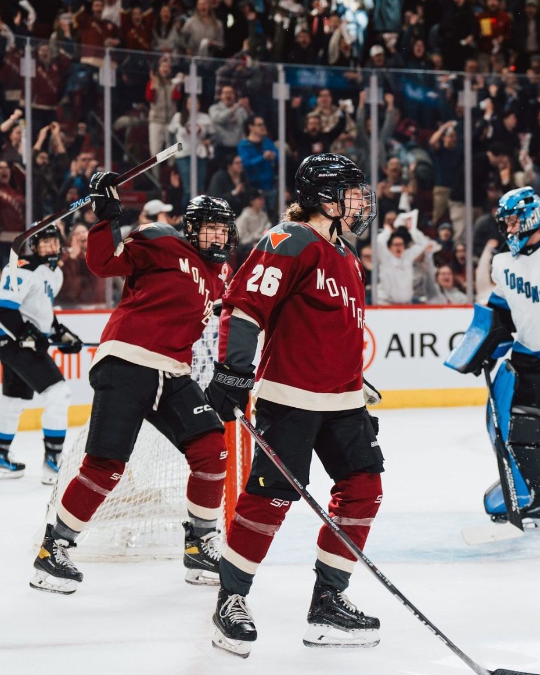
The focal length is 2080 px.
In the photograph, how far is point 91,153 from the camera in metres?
13.8

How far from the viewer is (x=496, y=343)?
7488mm

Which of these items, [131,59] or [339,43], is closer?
[131,59]

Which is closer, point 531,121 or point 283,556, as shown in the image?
point 283,556

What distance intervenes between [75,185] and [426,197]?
10.9 feet

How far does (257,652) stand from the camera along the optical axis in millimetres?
4883

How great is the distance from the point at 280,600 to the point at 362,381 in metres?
0.85

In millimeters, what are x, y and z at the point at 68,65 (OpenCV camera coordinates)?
(-1316, -1779, 13610)

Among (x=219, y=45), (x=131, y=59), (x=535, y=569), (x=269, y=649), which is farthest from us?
(x=219, y=45)

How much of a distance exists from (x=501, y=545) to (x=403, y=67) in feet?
37.5

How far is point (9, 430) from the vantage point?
9.95 meters

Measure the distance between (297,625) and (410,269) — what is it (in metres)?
10.1

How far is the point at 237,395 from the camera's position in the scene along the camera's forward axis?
15.3 ft

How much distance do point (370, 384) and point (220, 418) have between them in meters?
0.88

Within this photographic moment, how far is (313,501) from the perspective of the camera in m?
4.72

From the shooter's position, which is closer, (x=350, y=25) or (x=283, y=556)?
(x=283, y=556)

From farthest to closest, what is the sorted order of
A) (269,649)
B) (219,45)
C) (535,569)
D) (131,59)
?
(219,45) → (131,59) → (535,569) → (269,649)

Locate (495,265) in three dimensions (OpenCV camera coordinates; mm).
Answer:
(821, -262, 7593)

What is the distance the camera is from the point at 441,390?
14866mm

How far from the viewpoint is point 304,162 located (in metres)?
5.01

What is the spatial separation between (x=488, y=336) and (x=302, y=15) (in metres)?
10.4

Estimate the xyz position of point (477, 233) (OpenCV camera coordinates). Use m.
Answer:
(1.58, -0.79, 15.83)

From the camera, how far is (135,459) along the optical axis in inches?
289
